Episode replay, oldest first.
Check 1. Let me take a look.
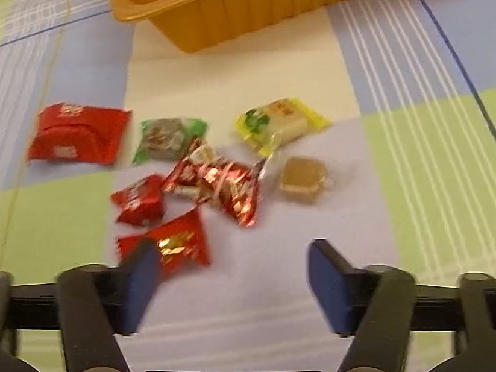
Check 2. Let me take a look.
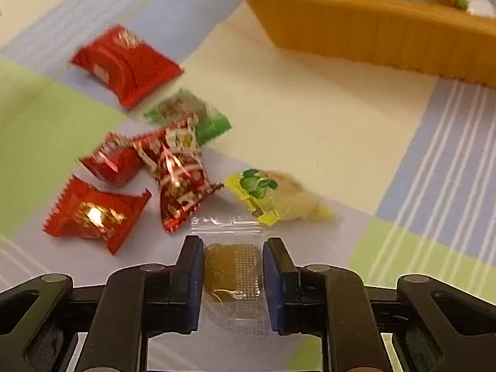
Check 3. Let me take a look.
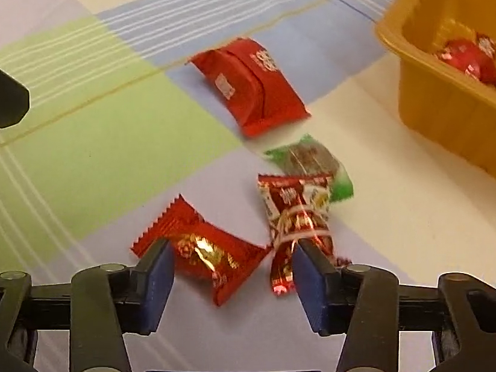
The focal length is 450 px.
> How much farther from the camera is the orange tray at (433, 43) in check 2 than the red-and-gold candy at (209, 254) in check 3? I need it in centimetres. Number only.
5.7
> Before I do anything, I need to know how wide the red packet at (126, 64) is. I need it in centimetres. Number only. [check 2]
3.6
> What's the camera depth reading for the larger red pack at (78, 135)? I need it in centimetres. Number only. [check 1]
26.1
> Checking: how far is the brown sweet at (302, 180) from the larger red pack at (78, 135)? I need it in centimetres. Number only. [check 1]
13.5
